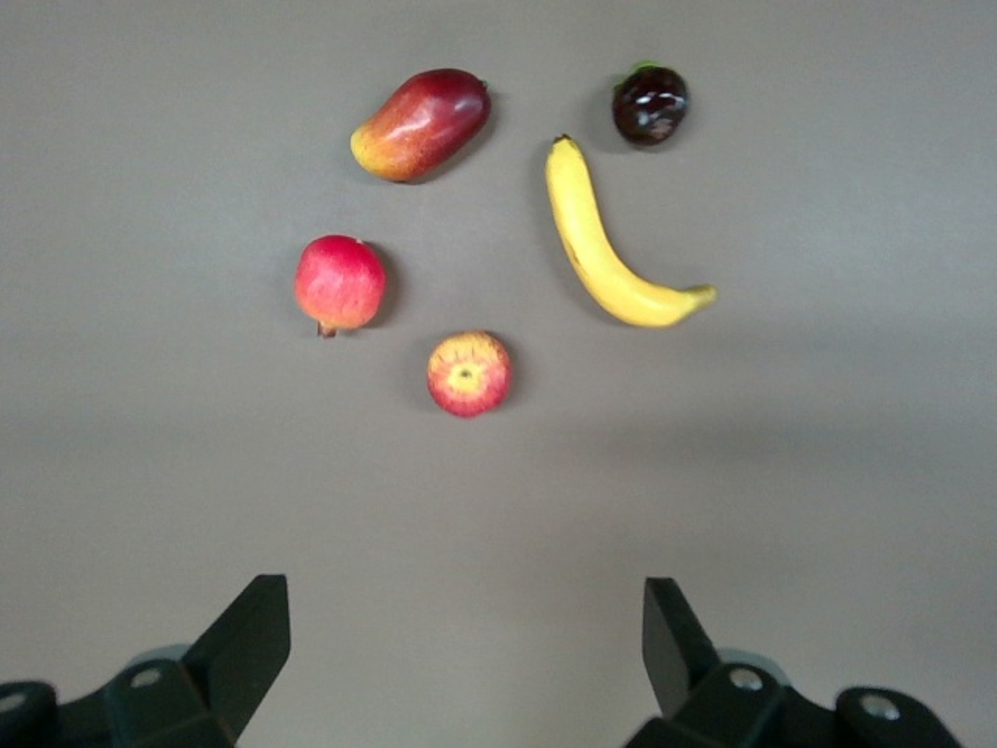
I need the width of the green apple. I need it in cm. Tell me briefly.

I can't see the green apple here.

Give a pixel on the small dark fruit, and its distance along the optical axis in cm.

<651, 106>, 47.0cm

At which pixel can you see the red-orange mango, and how far away, in cm?

<419, 125>, 48.1cm

Is an apple visible?

yes

